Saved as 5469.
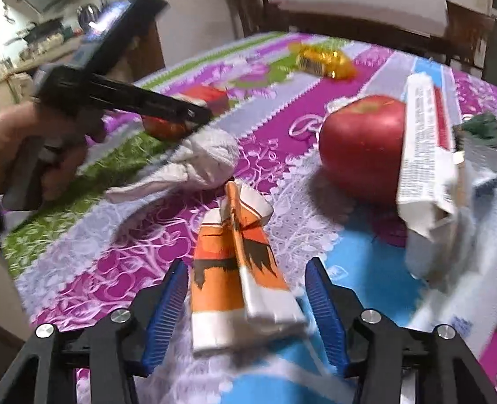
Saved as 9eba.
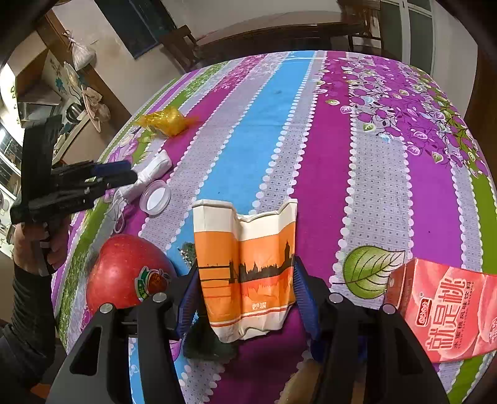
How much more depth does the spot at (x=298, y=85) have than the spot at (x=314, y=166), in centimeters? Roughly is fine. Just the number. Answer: 7
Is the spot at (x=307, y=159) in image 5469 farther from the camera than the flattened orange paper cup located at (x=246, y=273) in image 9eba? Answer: Yes.
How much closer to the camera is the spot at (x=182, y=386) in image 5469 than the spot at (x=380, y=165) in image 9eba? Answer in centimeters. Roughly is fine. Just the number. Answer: 3
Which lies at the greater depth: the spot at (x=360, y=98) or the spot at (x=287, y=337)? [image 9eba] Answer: spot at (x=360, y=98)
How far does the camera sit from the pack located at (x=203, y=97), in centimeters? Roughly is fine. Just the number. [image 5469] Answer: 27
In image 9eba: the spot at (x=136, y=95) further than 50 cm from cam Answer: Yes.
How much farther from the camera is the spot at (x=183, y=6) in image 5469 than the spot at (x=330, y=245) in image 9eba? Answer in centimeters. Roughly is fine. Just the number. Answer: 110
